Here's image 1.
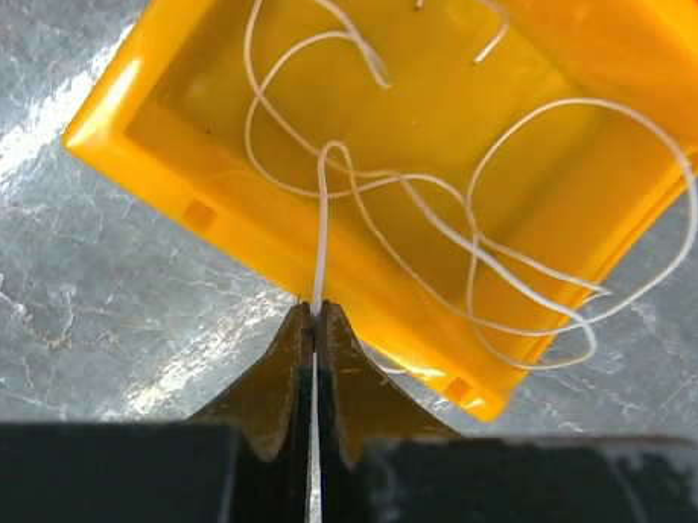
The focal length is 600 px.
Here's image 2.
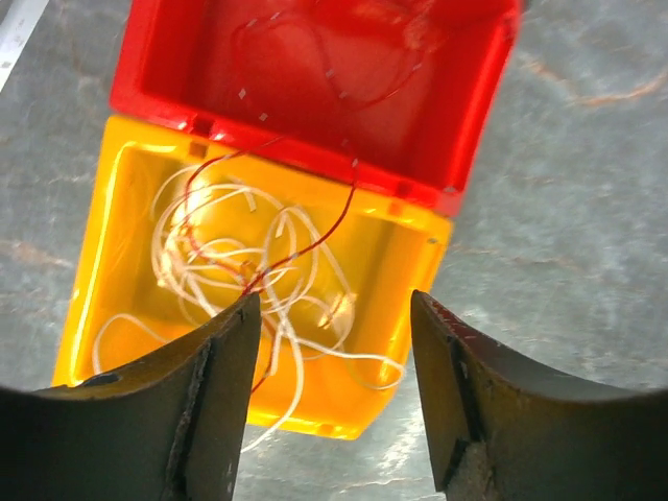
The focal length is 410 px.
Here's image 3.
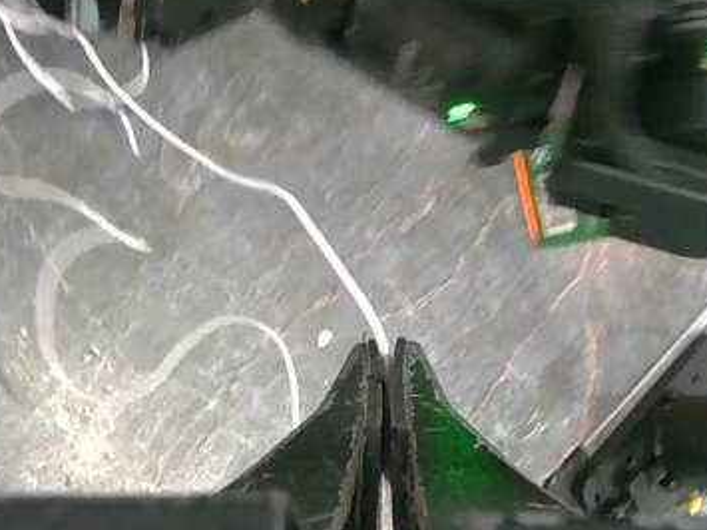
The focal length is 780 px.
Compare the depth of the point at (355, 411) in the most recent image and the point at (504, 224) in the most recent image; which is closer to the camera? Pretty sure it's the point at (355, 411) in the most recent image.
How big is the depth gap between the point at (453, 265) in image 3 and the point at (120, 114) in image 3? About 10.3 cm further away.
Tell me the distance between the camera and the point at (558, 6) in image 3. 18.3 cm from the camera.
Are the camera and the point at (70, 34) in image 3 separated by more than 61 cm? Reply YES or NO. NO.
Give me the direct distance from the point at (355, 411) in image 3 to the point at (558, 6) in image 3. They're about 12.1 cm apart.
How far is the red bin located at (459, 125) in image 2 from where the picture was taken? It's roughly 22.3 cm from the lens.
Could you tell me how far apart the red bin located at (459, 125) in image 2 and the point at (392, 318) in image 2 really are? 11.5 cm or so.
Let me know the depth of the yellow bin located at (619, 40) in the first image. It's roughly 17.1 cm from the lens.
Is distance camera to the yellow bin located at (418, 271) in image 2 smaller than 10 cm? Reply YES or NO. NO.
